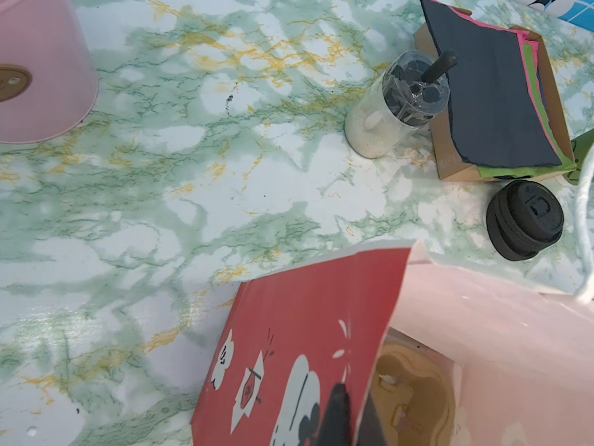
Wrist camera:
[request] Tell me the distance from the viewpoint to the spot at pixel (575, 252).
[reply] 48.9 cm, roughly.
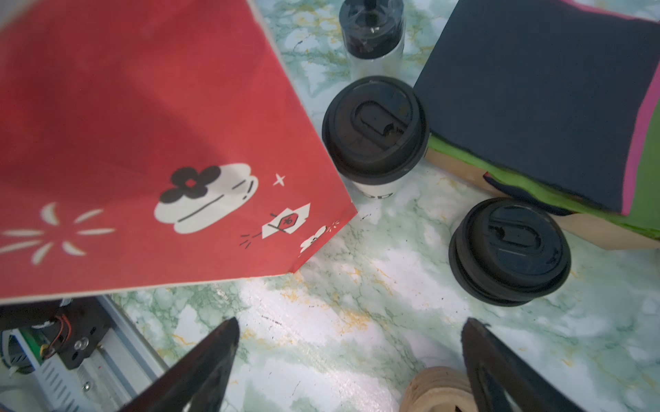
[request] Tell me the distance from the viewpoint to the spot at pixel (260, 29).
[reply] 6.6 cm, roughly.
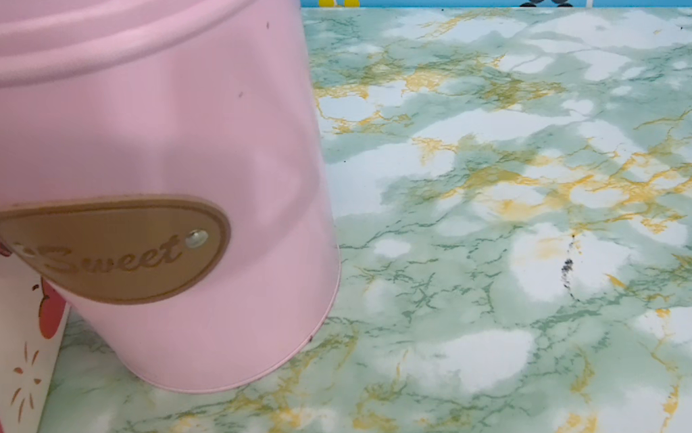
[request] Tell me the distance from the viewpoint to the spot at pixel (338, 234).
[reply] 23.5 cm, roughly.
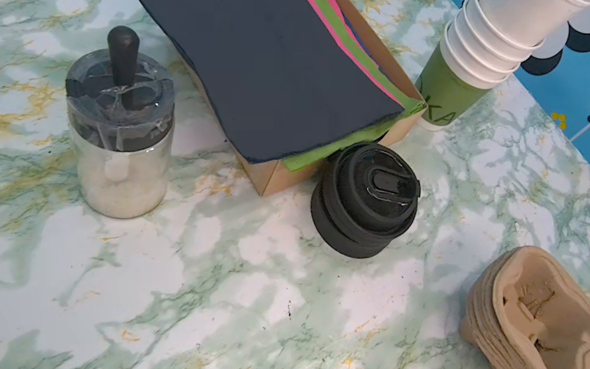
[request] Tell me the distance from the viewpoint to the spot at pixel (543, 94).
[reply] 68.7 cm, roughly.
